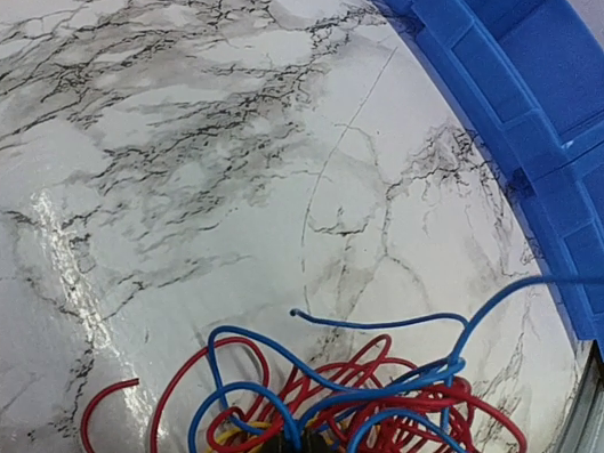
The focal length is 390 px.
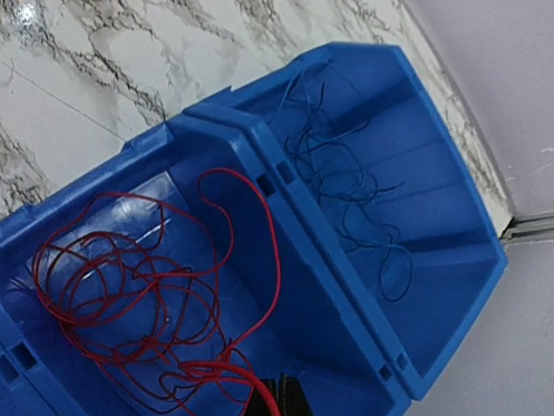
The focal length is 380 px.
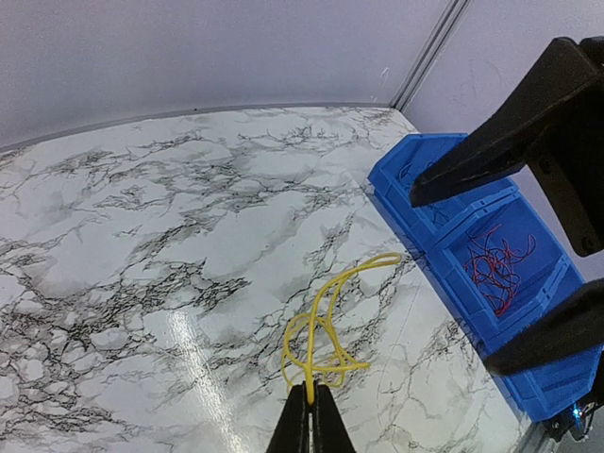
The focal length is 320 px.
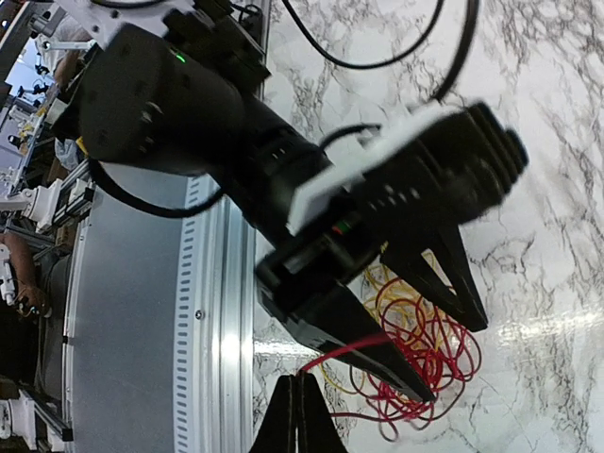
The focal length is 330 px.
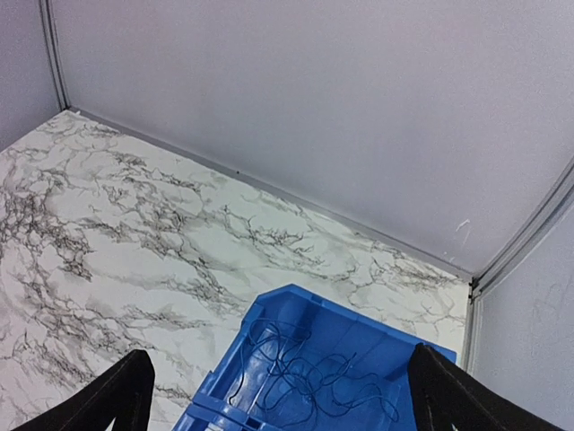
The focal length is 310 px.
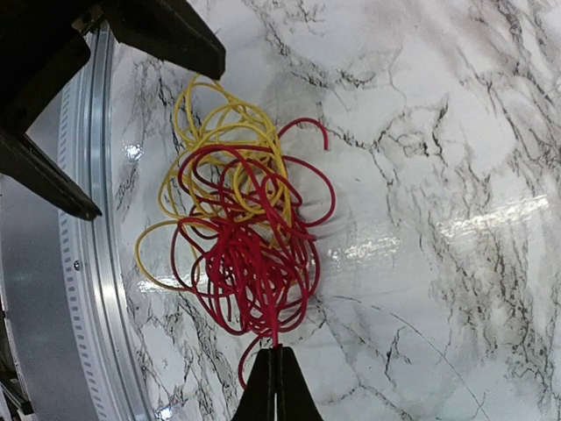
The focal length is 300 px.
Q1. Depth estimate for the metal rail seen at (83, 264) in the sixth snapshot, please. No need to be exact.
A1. Estimated at 0.26m.

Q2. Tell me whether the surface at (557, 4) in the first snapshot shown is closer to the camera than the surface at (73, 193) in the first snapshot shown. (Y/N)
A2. N

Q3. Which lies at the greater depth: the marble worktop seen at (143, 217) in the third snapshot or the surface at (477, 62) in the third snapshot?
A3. I'd go with the surface at (477, 62) in the third snapshot.

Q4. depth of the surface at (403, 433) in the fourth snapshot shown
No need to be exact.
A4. I'd estimate 0.20m.

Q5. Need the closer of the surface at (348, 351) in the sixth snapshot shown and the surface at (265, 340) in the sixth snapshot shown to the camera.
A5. The surface at (348, 351) in the sixth snapshot shown is closer.

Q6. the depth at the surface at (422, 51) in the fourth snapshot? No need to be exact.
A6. Somewhere near 0.29m.

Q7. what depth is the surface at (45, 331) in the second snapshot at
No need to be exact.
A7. The camera is 0.22m from the surface at (45, 331) in the second snapshot.

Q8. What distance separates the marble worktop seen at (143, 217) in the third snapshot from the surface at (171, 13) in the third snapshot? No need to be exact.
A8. That's roughly 0.30m.

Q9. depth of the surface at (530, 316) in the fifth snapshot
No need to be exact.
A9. Somewhere near 0.33m.

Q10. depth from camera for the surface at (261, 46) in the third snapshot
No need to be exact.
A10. Close to 0.48m.

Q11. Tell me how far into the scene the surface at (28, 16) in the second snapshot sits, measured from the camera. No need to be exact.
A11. It's roughly 0.24m from the lens.

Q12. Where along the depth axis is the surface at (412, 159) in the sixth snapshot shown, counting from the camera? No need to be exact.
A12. The surface at (412, 159) in the sixth snapshot shown sits about 0.13m away.

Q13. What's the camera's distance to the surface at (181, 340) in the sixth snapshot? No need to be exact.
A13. I'd estimate 0.19m.

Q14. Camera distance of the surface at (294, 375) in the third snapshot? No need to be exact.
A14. The camera is 0.30m from the surface at (294, 375) in the third snapshot.

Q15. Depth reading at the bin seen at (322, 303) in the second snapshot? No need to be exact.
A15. About 0.21m.

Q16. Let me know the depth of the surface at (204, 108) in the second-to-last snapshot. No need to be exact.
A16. Depth: 0.56m.

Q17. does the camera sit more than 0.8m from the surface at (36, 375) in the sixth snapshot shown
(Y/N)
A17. N

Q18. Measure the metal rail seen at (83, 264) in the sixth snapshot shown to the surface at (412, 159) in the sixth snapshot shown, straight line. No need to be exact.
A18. Roughly 0.29m.

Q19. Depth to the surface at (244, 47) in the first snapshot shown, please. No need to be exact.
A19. The surface at (244, 47) in the first snapshot shown sits about 0.17m away.

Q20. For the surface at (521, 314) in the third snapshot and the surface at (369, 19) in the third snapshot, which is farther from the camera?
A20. Looks like the surface at (369, 19) in the third snapshot.

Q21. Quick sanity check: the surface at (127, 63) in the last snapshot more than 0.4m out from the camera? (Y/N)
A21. N

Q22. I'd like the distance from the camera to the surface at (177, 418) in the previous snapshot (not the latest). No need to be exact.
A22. Somewhere near 0.29m.

